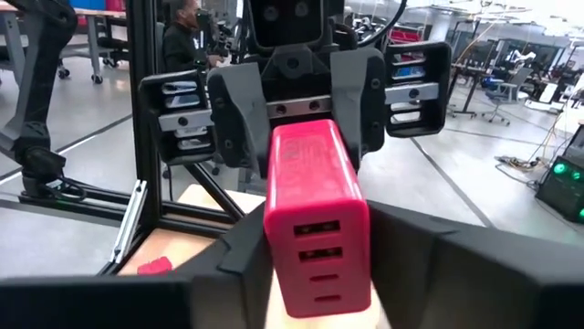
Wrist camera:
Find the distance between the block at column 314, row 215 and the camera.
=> 7.5 centimetres, roughly.
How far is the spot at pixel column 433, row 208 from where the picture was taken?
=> About 260.8 centimetres.
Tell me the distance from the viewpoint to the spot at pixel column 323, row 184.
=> Looks like 8.1 centimetres.
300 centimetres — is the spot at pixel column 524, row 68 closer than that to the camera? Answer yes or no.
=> No
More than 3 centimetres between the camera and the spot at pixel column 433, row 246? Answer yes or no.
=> Yes
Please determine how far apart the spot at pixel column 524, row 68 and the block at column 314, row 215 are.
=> 643.4 centimetres or so.
